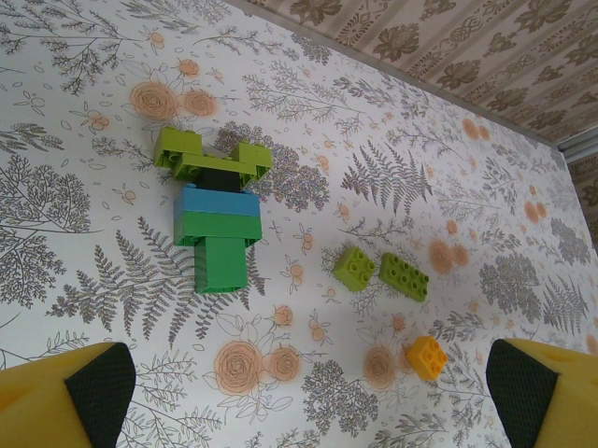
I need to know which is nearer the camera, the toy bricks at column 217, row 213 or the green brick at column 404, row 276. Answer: the toy bricks
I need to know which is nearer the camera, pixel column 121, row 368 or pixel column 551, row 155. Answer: pixel column 121, row 368
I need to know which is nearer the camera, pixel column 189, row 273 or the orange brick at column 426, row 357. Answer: pixel column 189, row 273
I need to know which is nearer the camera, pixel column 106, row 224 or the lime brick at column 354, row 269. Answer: pixel column 106, row 224
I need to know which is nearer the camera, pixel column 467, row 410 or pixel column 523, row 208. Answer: pixel column 467, row 410
